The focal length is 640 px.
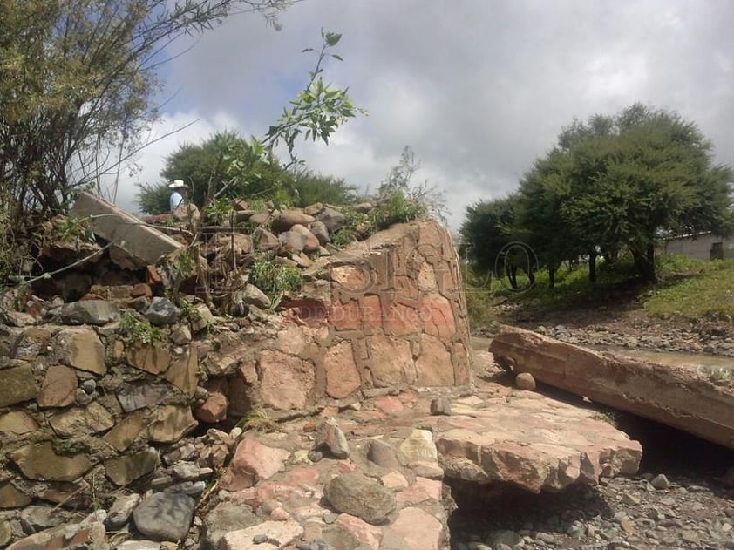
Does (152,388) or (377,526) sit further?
(152,388)

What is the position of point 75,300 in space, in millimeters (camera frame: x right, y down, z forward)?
(-1975, 171, 4320)

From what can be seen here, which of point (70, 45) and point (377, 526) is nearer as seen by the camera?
point (377, 526)

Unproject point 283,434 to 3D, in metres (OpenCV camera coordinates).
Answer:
(-0.48, 0.91, 3.66)

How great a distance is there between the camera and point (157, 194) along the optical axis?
35.9 ft

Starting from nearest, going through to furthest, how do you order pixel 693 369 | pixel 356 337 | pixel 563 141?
pixel 356 337 → pixel 693 369 → pixel 563 141

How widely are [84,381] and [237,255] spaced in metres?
1.43

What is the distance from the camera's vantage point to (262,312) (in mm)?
4066

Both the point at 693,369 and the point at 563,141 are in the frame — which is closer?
the point at 693,369

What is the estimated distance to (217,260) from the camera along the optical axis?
417 cm

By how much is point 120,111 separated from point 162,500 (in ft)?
10.6

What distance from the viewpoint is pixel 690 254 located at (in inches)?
955

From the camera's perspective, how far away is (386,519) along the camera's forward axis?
2.92 m

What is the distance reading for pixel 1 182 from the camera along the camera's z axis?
432cm

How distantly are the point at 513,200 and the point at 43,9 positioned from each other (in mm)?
18627

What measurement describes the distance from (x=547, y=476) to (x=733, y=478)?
2431 millimetres

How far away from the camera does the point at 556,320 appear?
55.0ft

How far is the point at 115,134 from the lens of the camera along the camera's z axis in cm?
506

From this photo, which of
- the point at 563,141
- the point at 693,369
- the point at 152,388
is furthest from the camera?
the point at 563,141

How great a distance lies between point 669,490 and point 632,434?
2.81ft

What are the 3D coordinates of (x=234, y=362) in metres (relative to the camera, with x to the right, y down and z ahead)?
(-0.78, 0.51, 3.75)

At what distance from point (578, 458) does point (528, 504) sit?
683 millimetres

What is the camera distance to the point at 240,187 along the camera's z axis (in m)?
5.03
